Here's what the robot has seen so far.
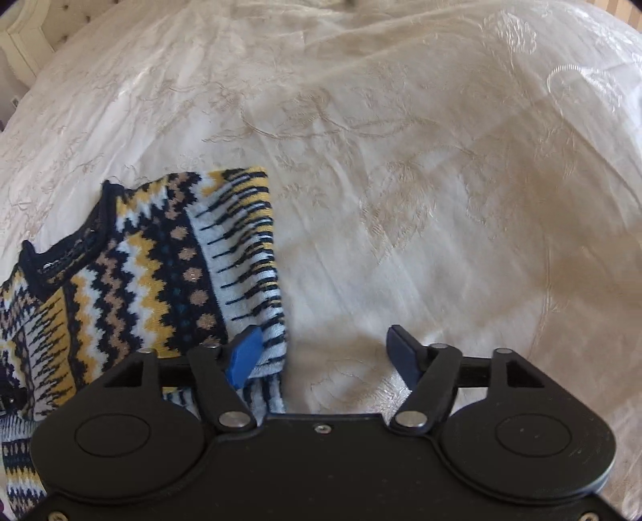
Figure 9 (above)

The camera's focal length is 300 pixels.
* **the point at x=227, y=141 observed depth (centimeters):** 22
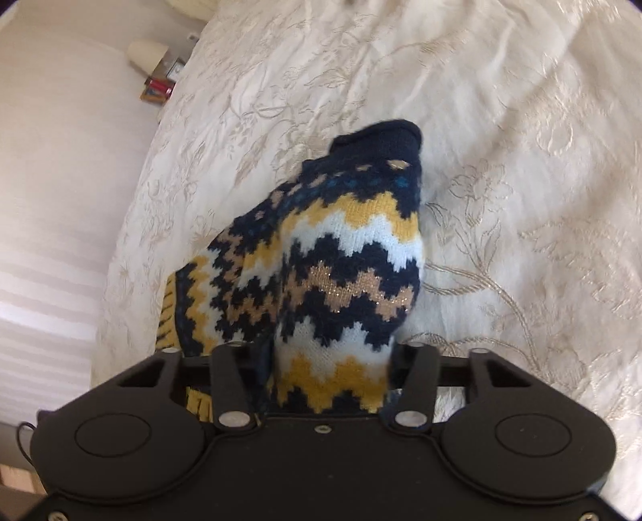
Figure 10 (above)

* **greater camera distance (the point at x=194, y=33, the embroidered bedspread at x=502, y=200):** point at x=194, y=33
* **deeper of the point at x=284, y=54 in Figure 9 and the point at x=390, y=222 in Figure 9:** point at x=284, y=54 in Figure 9
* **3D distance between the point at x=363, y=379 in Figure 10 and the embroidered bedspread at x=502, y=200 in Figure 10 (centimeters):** 10
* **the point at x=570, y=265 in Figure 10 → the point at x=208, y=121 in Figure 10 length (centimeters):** 49
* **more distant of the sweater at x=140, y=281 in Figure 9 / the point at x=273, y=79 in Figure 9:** point at x=273, y=79 in Figure 9
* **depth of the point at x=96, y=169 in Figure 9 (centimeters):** 25
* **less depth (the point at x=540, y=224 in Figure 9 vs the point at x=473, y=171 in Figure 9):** point at x=540, y=224 in Figure 9
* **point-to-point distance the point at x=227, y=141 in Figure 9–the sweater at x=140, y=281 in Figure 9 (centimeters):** 13
